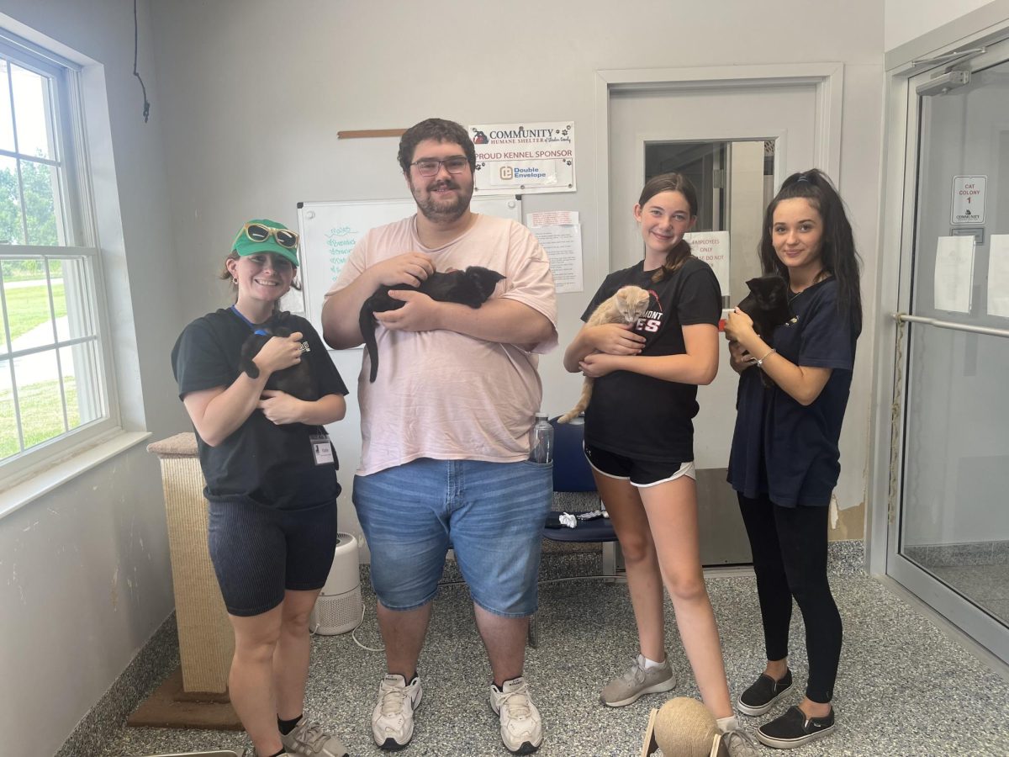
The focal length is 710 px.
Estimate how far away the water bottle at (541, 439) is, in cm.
185.4
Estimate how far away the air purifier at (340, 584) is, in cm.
271.9
